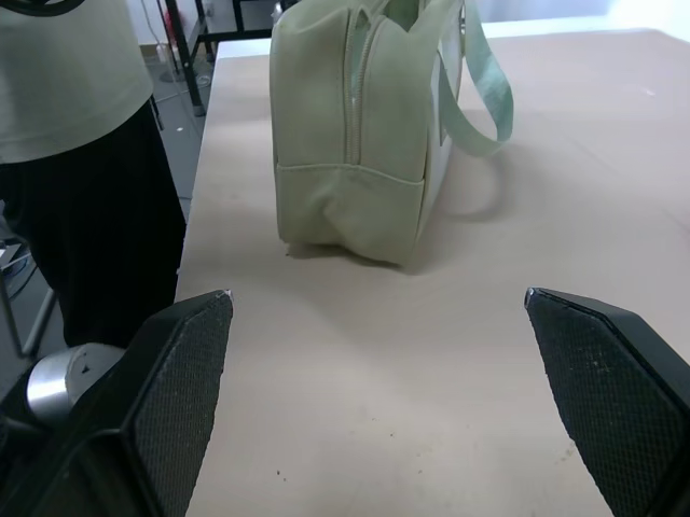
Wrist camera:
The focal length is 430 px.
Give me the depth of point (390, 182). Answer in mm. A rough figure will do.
246 mm.

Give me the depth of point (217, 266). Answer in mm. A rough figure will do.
308 mm.

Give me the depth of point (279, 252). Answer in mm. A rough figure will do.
314 mm.

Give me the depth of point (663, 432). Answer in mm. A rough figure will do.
60 mm.

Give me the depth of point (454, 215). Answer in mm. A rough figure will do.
335 mm.

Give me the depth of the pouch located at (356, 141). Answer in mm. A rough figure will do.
237 mm.

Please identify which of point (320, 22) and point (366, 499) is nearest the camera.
Point (366, 499).

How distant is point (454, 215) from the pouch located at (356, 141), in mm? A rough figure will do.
131 mm.

